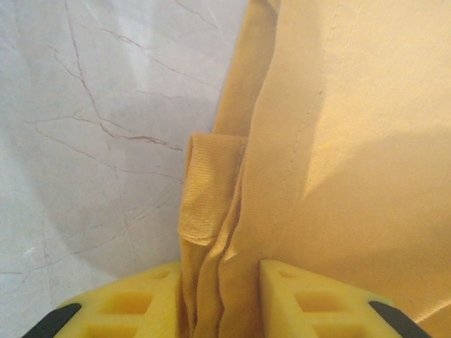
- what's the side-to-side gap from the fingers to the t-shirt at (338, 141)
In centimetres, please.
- Right by 3.5 centimetres
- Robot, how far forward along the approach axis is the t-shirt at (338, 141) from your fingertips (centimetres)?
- Approximately 1.1 centimetres
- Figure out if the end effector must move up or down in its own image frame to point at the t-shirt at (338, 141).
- Up
